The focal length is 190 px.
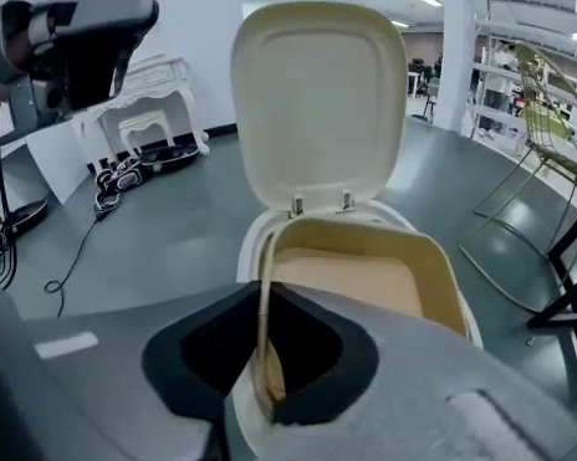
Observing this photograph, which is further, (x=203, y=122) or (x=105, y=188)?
(x=203, y=122)

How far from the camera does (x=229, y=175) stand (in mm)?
1051

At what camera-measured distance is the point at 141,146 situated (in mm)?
1325

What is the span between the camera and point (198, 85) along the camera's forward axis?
3.922 ft

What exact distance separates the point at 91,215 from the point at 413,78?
689.8 centimetres

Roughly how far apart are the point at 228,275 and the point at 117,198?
3.130 ft

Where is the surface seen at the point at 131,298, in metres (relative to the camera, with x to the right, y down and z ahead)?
(-0.527, 0.264, 0.524)

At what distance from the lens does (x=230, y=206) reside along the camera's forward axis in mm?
855

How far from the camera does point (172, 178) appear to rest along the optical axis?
1.063m

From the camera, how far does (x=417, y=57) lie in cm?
395.7

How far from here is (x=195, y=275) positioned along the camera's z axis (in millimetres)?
610

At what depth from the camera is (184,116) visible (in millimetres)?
1318

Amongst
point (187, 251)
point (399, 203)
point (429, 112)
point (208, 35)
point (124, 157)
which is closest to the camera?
point (187, 251)

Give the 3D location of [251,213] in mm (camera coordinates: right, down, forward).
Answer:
(-162, -75, 825)

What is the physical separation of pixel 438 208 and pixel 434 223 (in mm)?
123

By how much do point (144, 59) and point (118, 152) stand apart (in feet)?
2.964

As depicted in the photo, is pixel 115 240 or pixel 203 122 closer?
pixel 115 240
